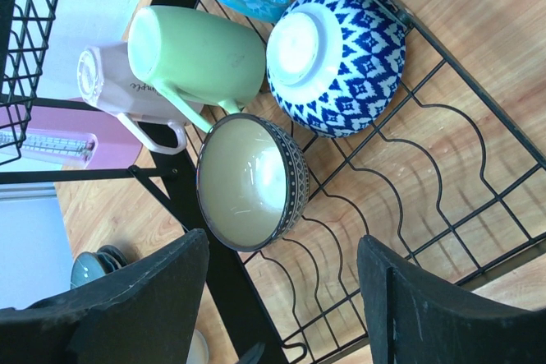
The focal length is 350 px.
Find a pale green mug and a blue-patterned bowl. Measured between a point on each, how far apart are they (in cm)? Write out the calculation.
Pale green mug: at (195, 52), depth ≈ 28.4 cm
Blue-patterned bowl: at (336, 43), depth ≈ 23.0 cm
Difference across the image ≈ 10.9 cm
Depth difference = 28.4 − 23.0 = 5.4 cm
Straight-line distance = √(difference across the image² + depth difference²) = √(10.9² + 5.4²) = 12.2 cm
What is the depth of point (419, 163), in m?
0.272
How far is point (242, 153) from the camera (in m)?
0.304
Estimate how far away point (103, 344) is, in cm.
7.0
